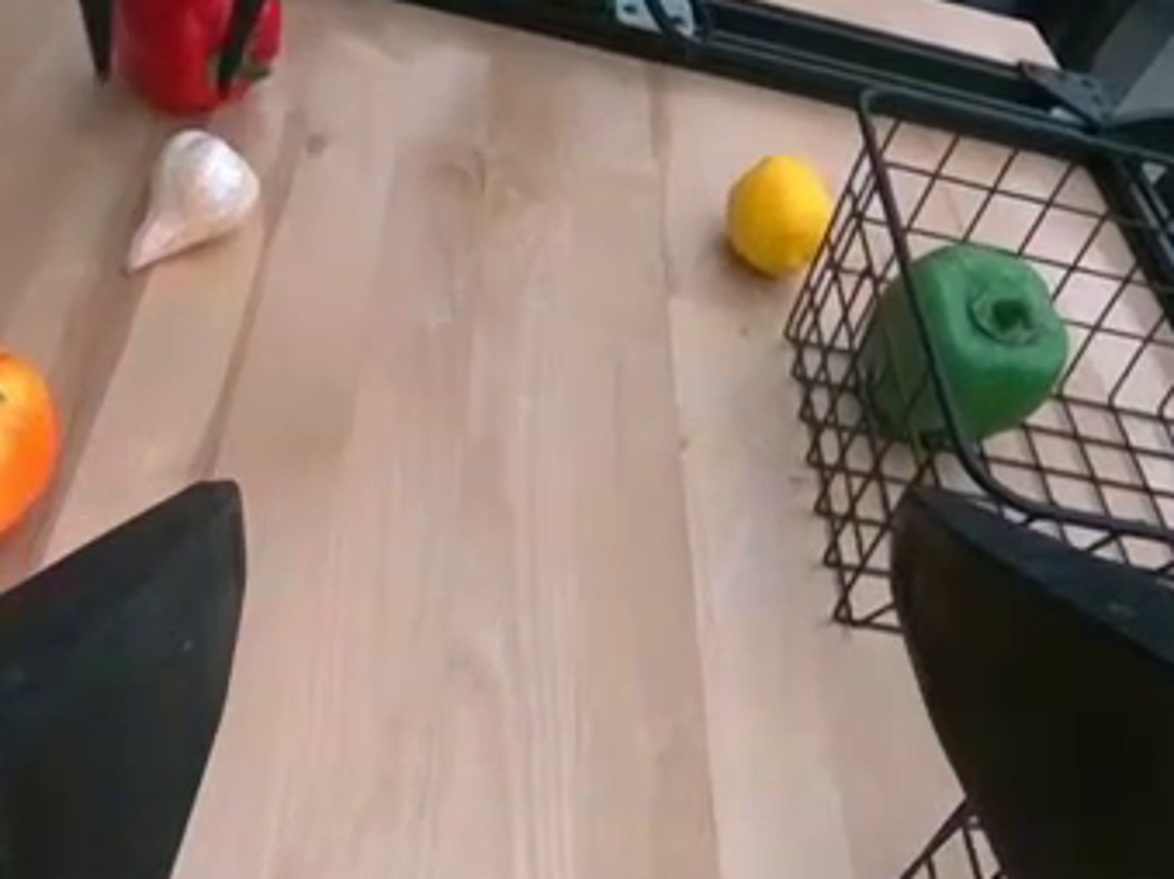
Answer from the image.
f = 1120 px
Of the lemon @ [777, 202] and the green pepper @ [992, 323], how many sit further left in the photo than the green pepper @ [992, 323]: one or none?
One
If the image were displayed upside down on a monitor, which of the green pepper @ [992, 323] or the whitish bulb @ [206, 178] would a viewer see further up the screen?
The green pepper
If the whitish bulb @ [206, 178] were slid straight toward the lemon @ [777, 202], would it move left or right across the image?
Right
